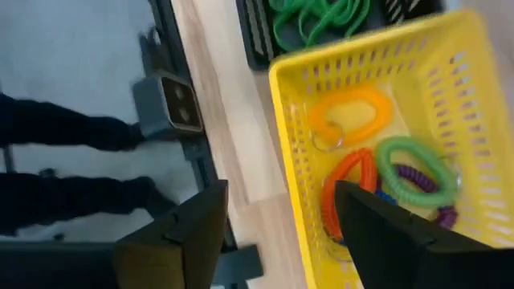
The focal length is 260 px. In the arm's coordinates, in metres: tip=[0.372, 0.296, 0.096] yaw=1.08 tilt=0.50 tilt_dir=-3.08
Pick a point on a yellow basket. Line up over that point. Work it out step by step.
Yellow basket: pixel (423, 59)
Spot straight below the gripper: (297, 181)
Error right in the image ≈ 0.080 m
Error up in the image ≈ 0.079 m
Image right, in the arm's axes = (cos(yaw), sin(yaw)) = (cos(1.08), sin(1.08)) = (0.471, 0.882)
Image up, in the arm's axes = (-sin(yaw), cos(yaw)) = (-0.882, 0.471)
Move = error right * image right + error up * image up = 0.080 * (0.471, 0.882) + 0.079 * (-0.882, 0.471) = (-0.032, 0.108) m
Target = tip + move = (0.372, 0.296) + (-0.032, 0.108) = (0.340, 0.404) m
Length of the move = sqrt((-0.032)^2 + 0.108^2) = 0.113 m
Lined up before moving (within 0.02 m)? 0.113 >= 0.02, so no
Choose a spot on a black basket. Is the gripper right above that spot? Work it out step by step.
Black basket: pixel (258, 18)
Spot straight below the gripper: (297, 181)
Error right in the image ≈ -0.031 m
Error up in the image ≈ 0.120 m
Image right, in the arm's axes = (cos(yaw), sin(yaw)) = (cos(1.08), sin(1.08)) = (0.471, 0.882)
Image up, in the arm's axes = (-sin(yaw), cos(yaw)) = (-0.882, 0.471)
Move = error right * image right + error up * image up = -0.031 * (0.471, 0.882) + 0.120 * (-0.882, 0.471) = (-0.120, 0.029) m
Target = tip + move = (0.372, 0.296) + (-0.120, 0.029) = (0.252, 0.325) m
Length of the move = sqrt((-0.120)^2 + 0.029^2) = 0.123 m
Lined up (within 0.02 m)? 0.123 >= 0.02, so no
